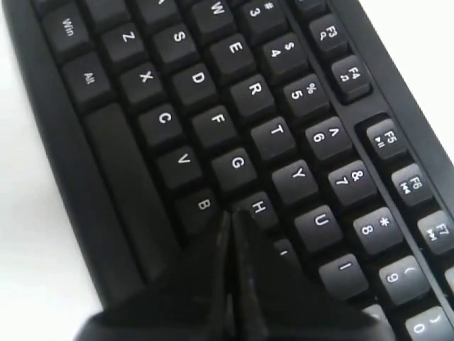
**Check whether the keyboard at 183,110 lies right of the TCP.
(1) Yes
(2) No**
2

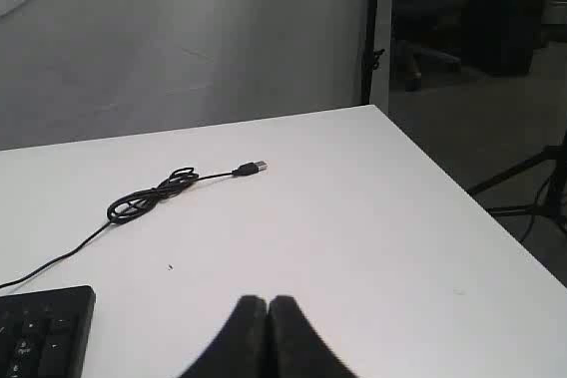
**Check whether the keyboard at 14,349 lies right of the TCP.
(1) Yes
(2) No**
2

